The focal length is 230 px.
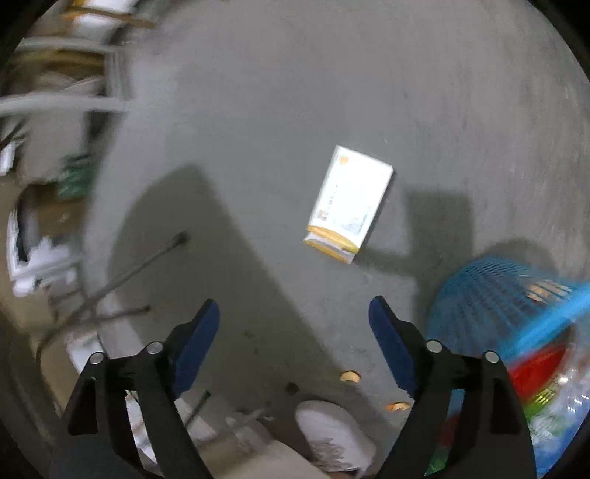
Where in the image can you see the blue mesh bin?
(498, 295)

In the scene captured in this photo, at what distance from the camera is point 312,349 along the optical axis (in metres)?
0.36

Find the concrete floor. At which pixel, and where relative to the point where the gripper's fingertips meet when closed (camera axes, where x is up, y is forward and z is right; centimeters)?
(258, 111), offset (24.6, 18.2, -5.4)

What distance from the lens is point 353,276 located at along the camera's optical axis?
307 millimetres

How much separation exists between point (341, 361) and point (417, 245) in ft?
0.75

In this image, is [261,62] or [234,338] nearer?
[261,62]

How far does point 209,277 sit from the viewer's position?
43.3cm

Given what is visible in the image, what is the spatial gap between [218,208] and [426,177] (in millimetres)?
331

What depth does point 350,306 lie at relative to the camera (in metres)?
0.32

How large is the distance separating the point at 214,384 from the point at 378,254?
57.3 centimetres

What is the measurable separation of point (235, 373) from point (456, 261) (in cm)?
51.4

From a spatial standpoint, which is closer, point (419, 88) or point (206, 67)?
point (419, 88)

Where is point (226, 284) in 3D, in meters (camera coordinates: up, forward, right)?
(-0.077, 0.415, -0.124)

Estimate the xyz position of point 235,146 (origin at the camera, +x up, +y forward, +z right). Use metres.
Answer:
(0.161, 0.343, -0.094)

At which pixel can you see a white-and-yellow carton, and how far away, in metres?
[350, 203], 0.276 metres

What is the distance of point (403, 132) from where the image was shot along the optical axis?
0.777ft

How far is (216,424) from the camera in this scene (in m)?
0.64

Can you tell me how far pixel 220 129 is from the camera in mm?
348

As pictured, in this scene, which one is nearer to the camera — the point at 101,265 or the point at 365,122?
the point at 365,122

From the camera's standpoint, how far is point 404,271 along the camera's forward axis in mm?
275
